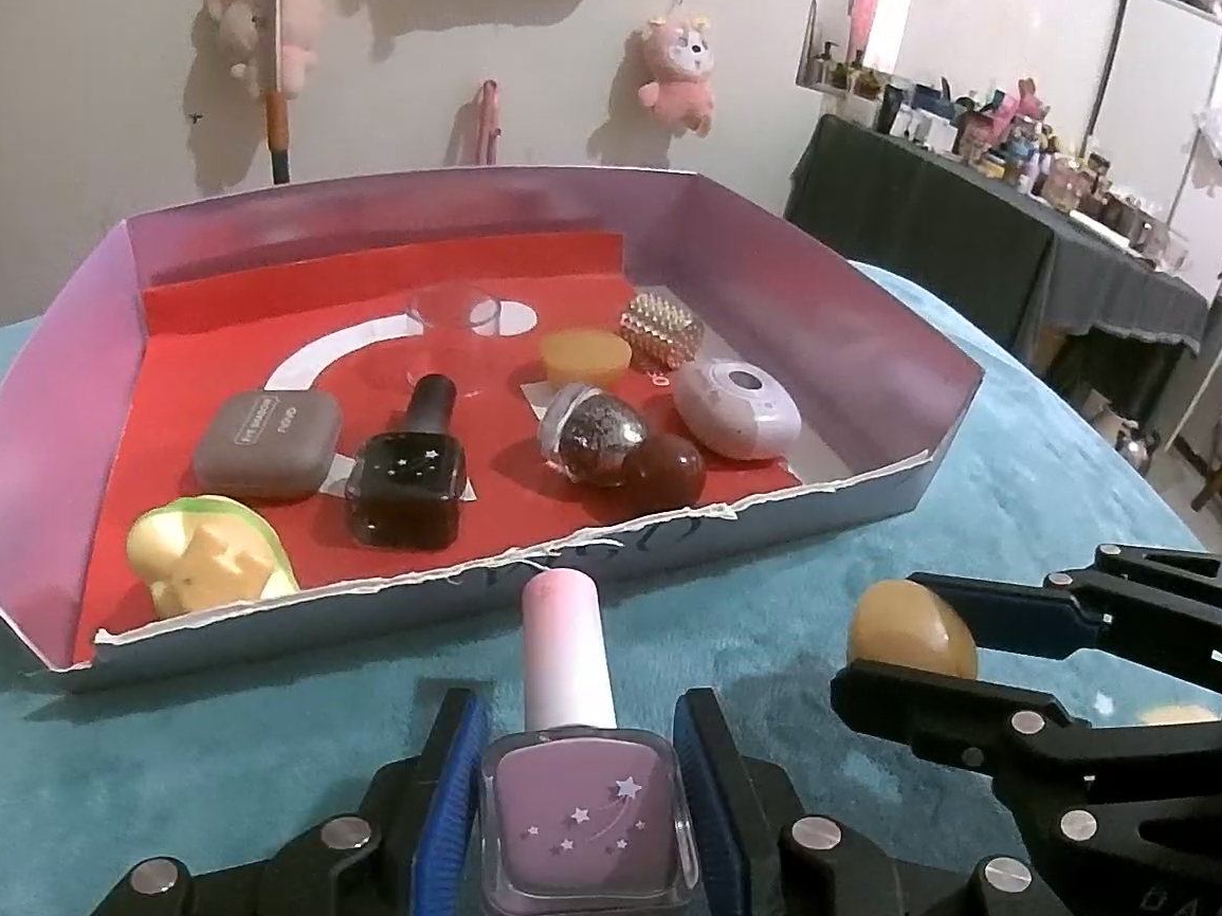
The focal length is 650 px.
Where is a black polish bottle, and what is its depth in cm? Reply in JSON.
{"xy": [408, 491], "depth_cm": 18.4}
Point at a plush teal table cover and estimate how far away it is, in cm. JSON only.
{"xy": [54, 819], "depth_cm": 11.8}
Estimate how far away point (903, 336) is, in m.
0.228
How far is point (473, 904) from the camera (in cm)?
12.7
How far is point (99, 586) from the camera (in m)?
0.166
